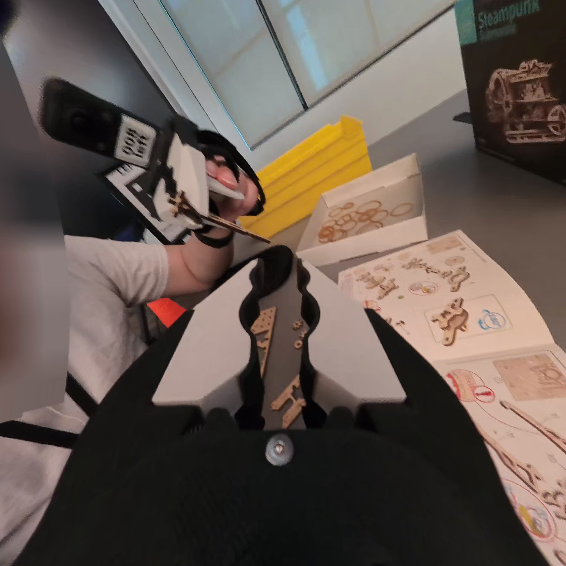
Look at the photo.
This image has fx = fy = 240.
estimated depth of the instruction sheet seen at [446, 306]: 0.19 m
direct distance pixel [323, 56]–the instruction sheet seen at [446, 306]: 2.89 m
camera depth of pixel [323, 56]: 2.18 m
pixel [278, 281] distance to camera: 0.38 m
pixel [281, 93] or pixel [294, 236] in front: Pixel [294, 236]
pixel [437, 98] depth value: 2.25 m
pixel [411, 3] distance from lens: 1.95 m
